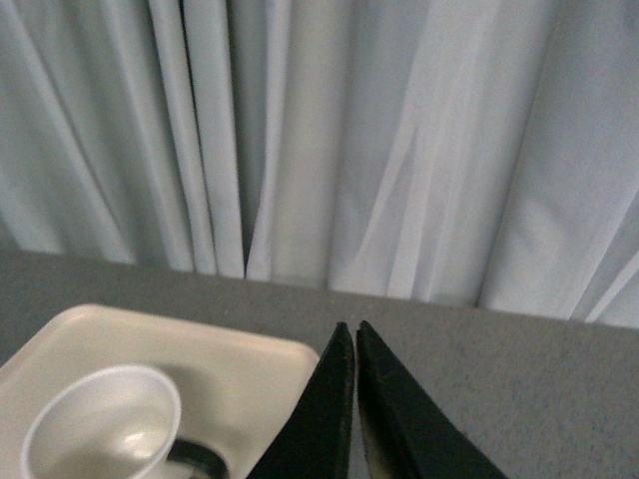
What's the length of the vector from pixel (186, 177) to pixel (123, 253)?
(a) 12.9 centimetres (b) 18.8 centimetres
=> (b)
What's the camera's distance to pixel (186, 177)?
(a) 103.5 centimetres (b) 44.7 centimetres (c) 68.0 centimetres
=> (b)
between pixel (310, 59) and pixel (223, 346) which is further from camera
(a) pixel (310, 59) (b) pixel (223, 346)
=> (b)
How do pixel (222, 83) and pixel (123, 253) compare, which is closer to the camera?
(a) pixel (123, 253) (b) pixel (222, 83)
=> (b)
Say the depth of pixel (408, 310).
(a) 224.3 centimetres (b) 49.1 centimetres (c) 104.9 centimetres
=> (b)
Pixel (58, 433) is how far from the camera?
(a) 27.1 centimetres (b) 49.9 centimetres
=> (a)
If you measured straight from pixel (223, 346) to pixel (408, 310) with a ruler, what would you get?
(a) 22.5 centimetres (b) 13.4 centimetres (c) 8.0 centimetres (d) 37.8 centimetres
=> (a)
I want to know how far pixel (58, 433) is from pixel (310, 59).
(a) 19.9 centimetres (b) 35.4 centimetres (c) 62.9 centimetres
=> (b)
